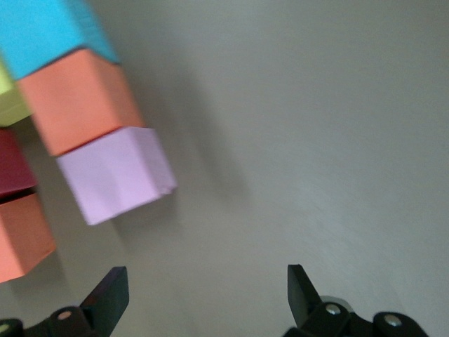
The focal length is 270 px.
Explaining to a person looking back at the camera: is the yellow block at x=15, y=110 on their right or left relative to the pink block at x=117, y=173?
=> Right
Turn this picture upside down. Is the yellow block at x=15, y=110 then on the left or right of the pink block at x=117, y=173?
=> Right
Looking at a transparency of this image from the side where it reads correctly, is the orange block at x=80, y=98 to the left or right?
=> Left
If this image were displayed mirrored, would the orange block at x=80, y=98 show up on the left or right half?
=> Right
